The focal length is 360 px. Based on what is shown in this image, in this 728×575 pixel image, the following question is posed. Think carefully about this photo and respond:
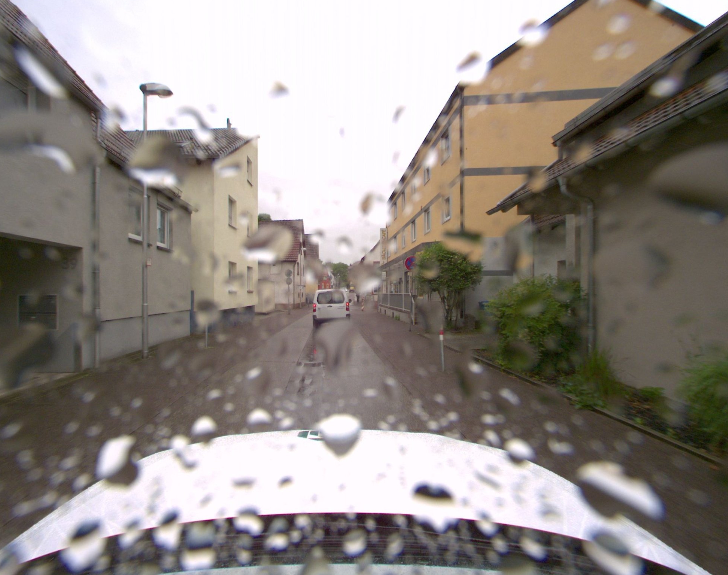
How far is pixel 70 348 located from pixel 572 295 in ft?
30.5

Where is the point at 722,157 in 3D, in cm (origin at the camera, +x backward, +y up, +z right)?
(-473, 147, 406)

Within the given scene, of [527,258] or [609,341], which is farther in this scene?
[527,258]

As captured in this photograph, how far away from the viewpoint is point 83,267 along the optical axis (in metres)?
6.37

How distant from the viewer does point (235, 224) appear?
15969 millimetres

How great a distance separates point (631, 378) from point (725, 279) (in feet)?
6.38

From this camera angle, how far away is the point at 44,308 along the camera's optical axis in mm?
6240

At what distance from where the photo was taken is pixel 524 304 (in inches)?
263

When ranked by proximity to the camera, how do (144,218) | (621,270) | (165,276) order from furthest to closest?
(165,276) → (144,218) → (621,270)

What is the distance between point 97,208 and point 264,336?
23.7 ft

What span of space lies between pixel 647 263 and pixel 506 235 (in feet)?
29.8

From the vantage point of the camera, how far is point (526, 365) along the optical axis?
7057mm

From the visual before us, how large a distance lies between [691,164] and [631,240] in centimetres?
123

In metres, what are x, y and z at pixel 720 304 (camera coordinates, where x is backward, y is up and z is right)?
(-4.76, -0.21, 4.08)

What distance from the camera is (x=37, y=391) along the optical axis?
5021 mm

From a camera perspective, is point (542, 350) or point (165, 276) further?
point (165, 276)

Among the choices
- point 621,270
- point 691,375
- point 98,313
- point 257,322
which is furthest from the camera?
point 257,322

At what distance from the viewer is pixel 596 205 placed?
673cm

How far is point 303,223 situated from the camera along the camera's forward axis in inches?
1621

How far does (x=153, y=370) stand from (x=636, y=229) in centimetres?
849

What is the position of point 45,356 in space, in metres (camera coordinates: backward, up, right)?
(-6.22, -1.30, -6.11)

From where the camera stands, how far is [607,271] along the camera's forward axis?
21.2 ft

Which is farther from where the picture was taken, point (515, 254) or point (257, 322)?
point (257, 322)
